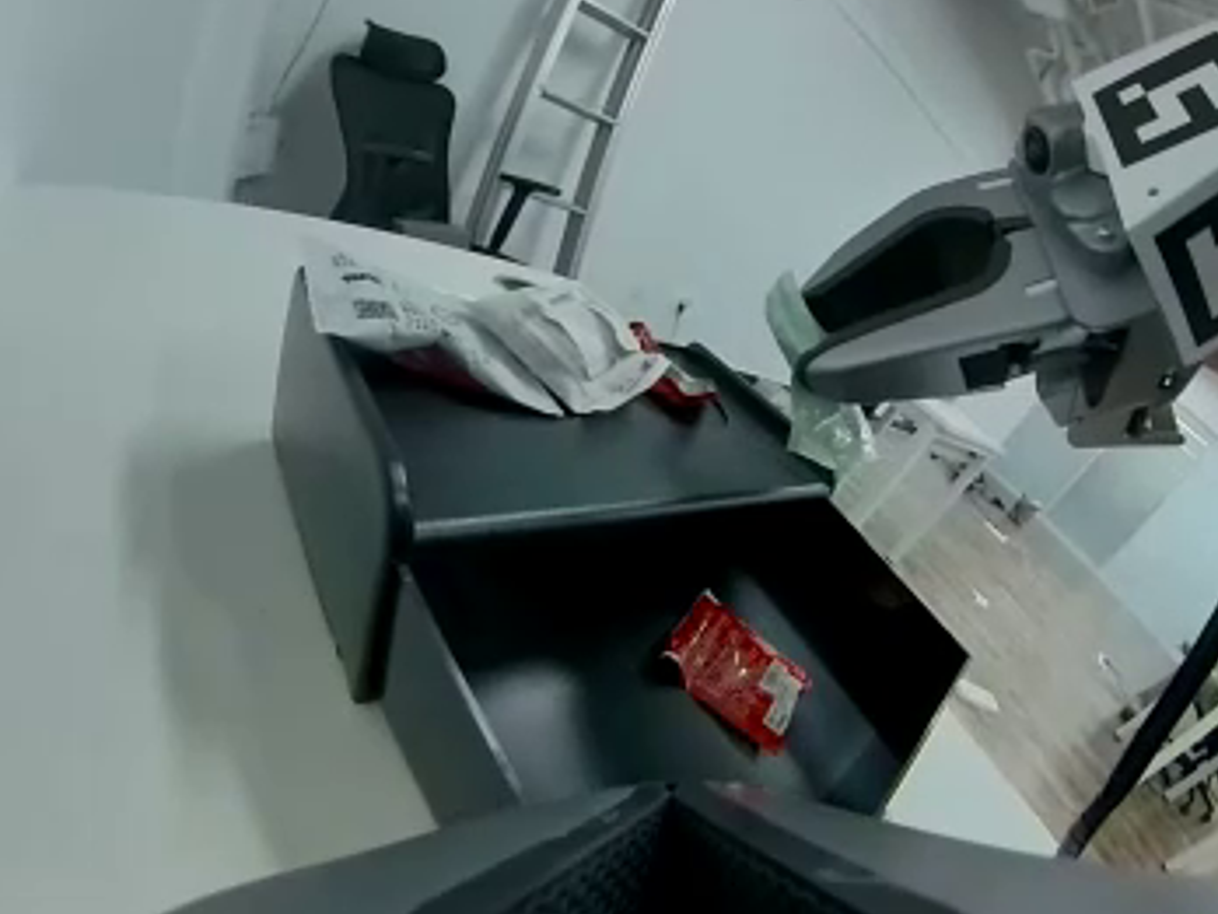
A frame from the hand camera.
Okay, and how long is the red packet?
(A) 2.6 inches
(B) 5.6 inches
(A) 2.6 inches

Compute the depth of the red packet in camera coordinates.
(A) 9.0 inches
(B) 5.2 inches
(A) 9.0 inches

